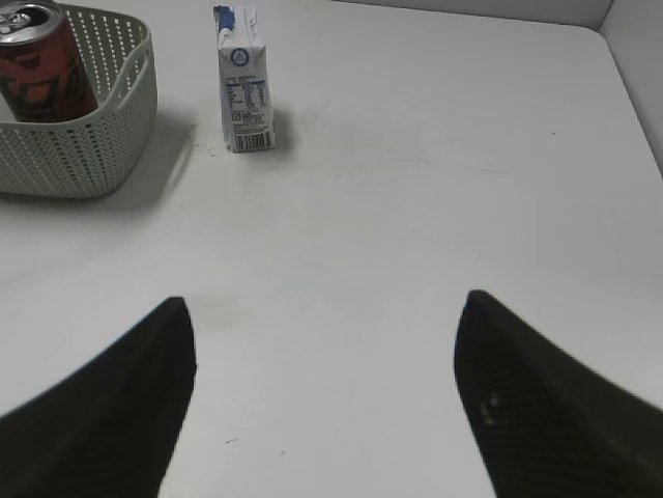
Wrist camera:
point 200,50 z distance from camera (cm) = 56.4
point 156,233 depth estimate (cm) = 40.4
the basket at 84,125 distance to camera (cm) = 35.3
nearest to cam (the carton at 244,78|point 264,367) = point 264,367
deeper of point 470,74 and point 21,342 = point 470,74
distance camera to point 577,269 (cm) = 39.7
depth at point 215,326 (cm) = 35.5
